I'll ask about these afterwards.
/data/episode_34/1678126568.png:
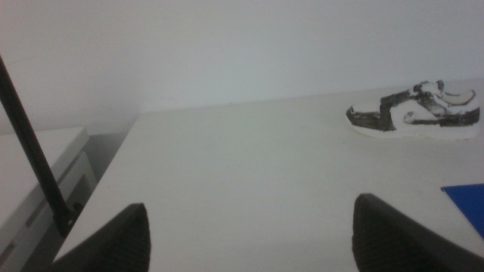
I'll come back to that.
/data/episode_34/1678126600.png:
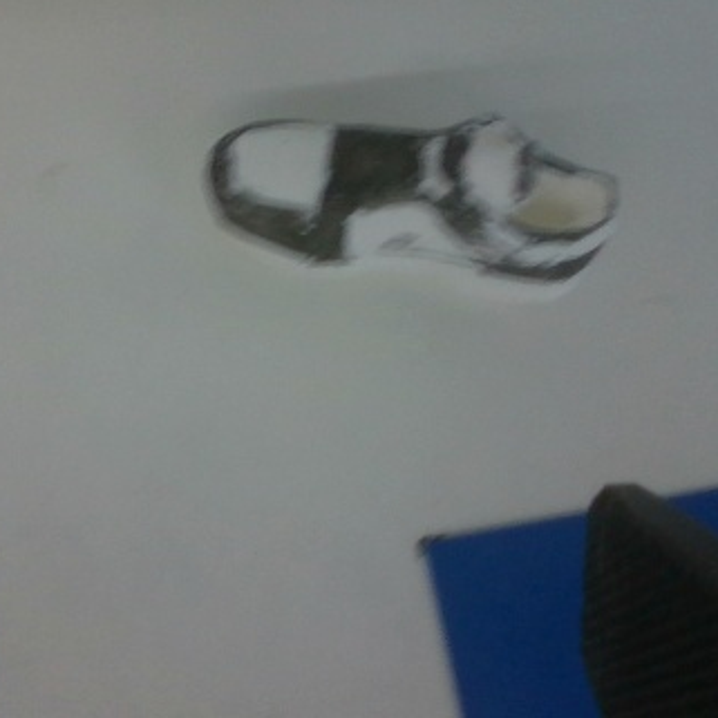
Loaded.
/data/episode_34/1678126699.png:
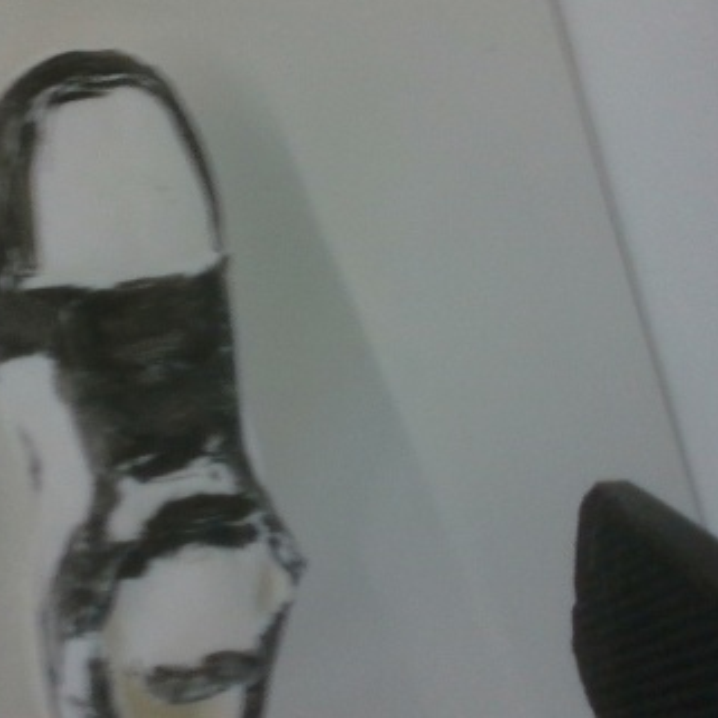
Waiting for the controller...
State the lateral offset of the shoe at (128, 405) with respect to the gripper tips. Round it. 0.03 metres left
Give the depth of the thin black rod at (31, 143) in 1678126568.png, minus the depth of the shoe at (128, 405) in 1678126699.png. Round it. 0.23 metres
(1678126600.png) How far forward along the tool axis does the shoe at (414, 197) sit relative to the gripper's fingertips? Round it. 0.27 metres
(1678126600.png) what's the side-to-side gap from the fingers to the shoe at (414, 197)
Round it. 0.06 metres right
